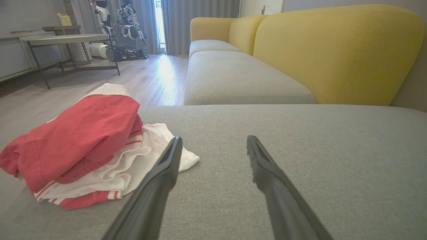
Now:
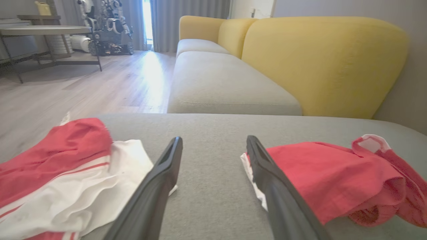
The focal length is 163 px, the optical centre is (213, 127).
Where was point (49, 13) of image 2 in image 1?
[70, 23]
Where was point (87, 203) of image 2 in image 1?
[126, 166]
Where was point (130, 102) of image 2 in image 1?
[147, 102]
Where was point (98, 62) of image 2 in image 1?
[116, 67]
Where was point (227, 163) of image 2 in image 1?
[242, 142]
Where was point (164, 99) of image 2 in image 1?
[178, 98]
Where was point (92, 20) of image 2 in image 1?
[109, 28]
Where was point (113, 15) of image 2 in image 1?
[128, 22]
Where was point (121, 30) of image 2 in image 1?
[136, 36]
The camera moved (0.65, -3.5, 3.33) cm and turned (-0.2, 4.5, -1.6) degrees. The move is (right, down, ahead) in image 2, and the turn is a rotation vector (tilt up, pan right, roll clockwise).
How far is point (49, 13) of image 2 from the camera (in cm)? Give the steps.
Same point in image 1: (70, 23)
Lens distortion: too large to triangulate
Depth ≈ 205.0 cm
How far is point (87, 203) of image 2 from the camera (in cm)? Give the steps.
Same point in image 1: (126, 166)
Lens distortion: too large to triangulate
Depth ≈ 17.9 cm
